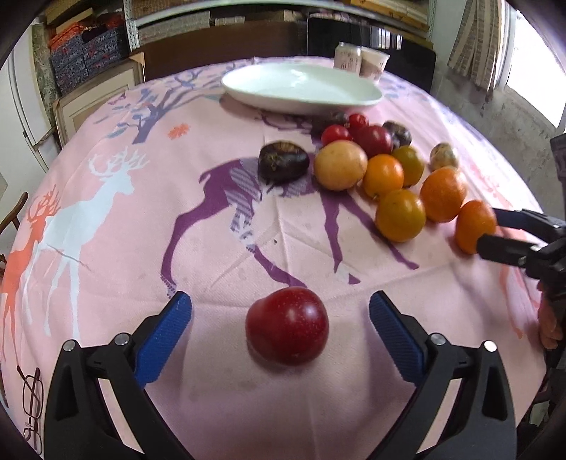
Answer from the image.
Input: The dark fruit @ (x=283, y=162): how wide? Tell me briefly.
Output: Around 4.2 cm, I'd say.
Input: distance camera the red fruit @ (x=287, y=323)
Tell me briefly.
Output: Estimated at 8.0 cm.
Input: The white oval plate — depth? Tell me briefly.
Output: 31.5 cm or so.
